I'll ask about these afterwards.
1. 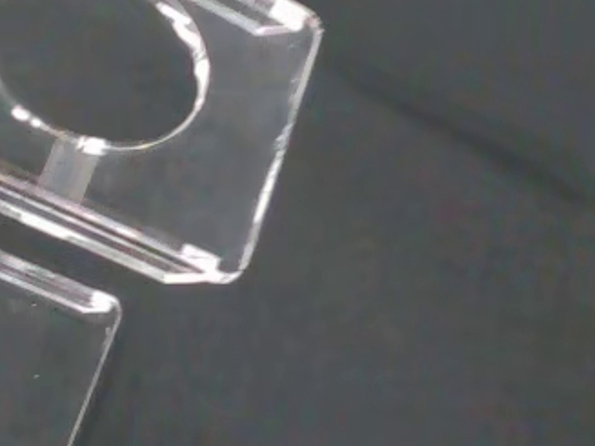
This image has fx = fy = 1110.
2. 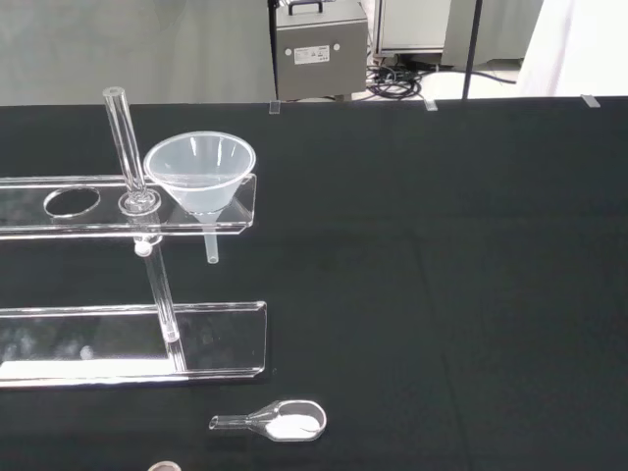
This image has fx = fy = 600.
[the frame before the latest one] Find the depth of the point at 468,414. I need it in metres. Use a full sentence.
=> The distance between the camera and the point at 468,414 comes out to 0.46 m.
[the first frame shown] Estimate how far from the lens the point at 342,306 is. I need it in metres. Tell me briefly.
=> The point at 342,306 is at a depth of 0.46 m.
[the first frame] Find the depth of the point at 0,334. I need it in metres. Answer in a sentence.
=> The point at 0,334 appears at a camera distance of 0.39 m.
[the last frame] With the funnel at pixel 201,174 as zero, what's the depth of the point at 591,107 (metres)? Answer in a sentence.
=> The point at 591,107 is farther from the camera than the funnel at pixel 201,174 by 0.52 m.
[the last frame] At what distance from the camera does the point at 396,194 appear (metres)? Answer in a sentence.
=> From where the picture was taken, the point at 396,194 is about 0.84 m away.
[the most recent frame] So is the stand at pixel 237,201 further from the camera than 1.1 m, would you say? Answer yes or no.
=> No
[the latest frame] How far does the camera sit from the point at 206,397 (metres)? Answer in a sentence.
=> The estimated depth of the point at 206,397 from the camera is 0.58 m.
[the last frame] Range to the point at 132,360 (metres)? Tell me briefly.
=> The scene depth at the point at 132,360 is 0.61 m.
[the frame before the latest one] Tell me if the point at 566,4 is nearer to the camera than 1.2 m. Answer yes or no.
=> Yes
